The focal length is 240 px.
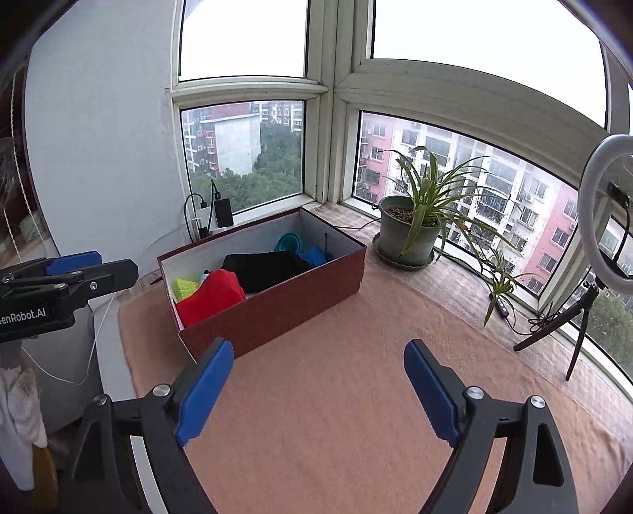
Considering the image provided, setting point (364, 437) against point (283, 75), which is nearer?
point (364, 437)

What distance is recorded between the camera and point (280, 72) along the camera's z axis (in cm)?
47.3

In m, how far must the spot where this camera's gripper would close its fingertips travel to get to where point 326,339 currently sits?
0.255

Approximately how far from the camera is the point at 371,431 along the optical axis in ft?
0.859

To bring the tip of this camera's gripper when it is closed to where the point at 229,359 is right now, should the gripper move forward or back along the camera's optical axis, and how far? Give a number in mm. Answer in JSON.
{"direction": "back", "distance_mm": 23}

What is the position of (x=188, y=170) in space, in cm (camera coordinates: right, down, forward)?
(-29.9, -24.1, 47.3)

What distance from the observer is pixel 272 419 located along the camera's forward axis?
272 mm

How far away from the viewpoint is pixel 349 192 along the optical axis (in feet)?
2.464

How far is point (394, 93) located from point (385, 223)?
0.327 metres

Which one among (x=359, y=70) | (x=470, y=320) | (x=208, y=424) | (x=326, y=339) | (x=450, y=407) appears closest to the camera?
(x=450, y=407)

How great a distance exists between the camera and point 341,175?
70.3cm

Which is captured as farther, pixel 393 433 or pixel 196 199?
pixel 196 199

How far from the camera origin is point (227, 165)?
1.783ft

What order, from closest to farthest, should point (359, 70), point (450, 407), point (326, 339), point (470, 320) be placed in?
point (450, 407) → point (326, 339) → point (470, 320) → point (359, 70)

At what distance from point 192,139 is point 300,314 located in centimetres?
45.3

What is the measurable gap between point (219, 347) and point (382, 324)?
1.125 feet

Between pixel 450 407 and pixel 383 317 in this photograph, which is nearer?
pixel 450 407

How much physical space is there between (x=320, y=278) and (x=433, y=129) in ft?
1.525

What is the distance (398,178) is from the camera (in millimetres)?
618

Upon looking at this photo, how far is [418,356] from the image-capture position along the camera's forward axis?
0.097 m

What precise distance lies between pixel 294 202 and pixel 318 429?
626 mm

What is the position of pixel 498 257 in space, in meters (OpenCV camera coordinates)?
(0.357, -0.035, 0.385)

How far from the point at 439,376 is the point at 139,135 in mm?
524

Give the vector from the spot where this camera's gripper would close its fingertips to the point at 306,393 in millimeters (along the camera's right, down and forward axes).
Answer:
(-17, 125, 176)

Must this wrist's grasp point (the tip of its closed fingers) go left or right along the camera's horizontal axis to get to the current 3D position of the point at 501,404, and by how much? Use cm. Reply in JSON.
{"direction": "right", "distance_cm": 6.4}

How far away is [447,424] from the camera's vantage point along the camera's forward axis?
0.063 m

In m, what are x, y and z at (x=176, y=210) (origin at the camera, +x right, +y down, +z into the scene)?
(-0.300, -0.137, 0.445)
